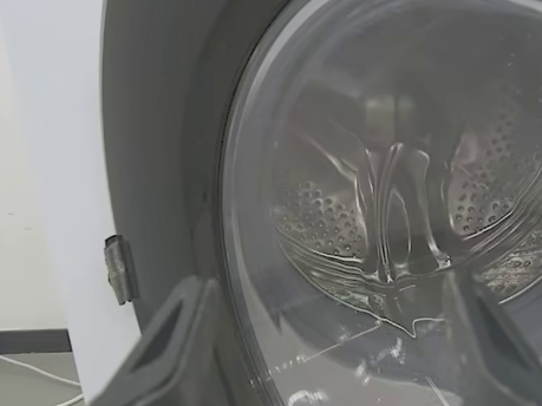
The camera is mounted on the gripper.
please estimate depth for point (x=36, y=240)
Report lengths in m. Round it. About 1.10 metres.
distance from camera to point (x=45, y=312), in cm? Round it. About 116 centimetres.
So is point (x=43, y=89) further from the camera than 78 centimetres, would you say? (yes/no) No.
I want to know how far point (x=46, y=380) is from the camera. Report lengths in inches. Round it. About 43 inches.
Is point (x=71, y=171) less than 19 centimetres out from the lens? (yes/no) No.
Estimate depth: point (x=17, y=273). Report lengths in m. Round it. About 1.13 metres.
